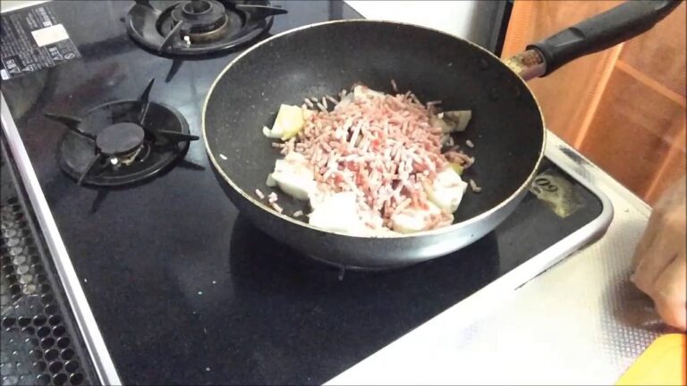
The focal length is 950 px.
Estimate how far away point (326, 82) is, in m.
0.97
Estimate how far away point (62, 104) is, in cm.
96.9
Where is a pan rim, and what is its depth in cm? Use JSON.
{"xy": [337, 233], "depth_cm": 71.3}
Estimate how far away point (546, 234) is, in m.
0.84
